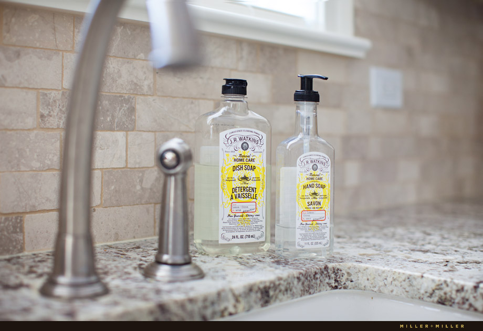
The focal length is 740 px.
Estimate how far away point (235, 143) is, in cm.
96.5
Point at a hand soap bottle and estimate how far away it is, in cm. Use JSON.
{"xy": [305, 183], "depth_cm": 97.0}
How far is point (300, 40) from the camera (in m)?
1.28
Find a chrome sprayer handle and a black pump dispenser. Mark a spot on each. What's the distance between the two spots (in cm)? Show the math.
Chrome sprayer handle: pixel (174, 217), depth ≈ 86.2 cm
Black pump dispenser: pixel (307, 89), depth ≈ 98.1 cm
Gap in the image plane ≈ 23.1 cm
Depth gap = 98.1 - 86.2 = 11.9 cm
Total distance = sqrt(gap in the image plane^2 + depth gap^2) = sqrt(23.1^2 + 11.9^2) = 26.0 cm
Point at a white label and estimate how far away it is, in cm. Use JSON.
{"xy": [242, 186], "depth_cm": 97.3}
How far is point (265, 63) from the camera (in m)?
1.25
